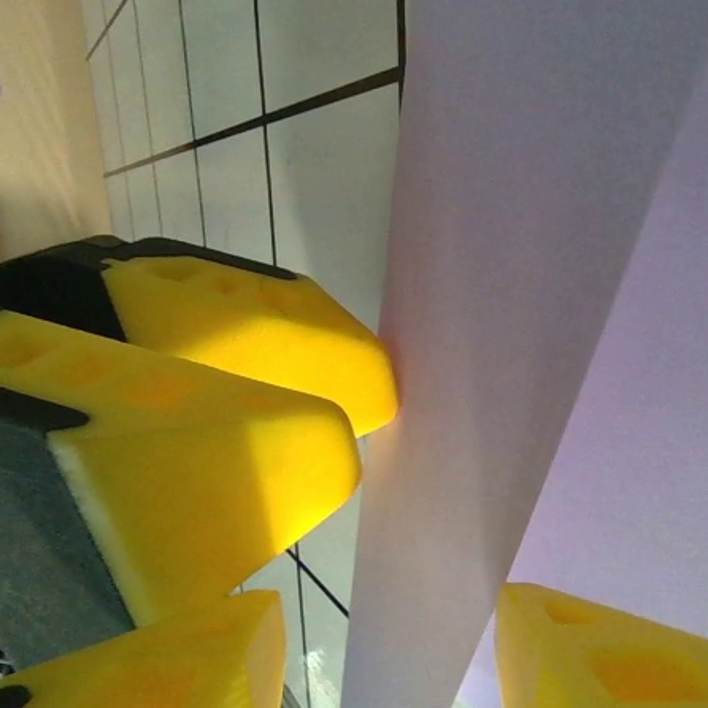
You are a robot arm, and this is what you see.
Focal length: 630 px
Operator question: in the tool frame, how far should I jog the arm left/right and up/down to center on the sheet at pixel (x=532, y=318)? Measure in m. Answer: Move the gripper 0.034 m right and 0.023 m up.
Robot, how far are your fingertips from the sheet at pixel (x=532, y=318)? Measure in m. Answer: I'd put it at 0.079 m.
